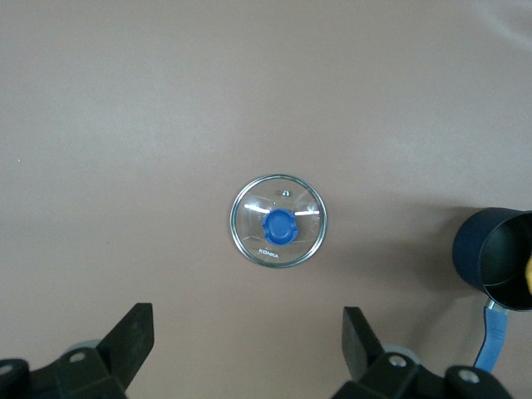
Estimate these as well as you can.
how far do I still have to push forward to be even with the lid at pixel (278, 214) -> 0.366m
What horizontal-and-vertical displacement aligns the gripper with the lid at pixel (278, 214)? -> 0.025m right, 0.012m up
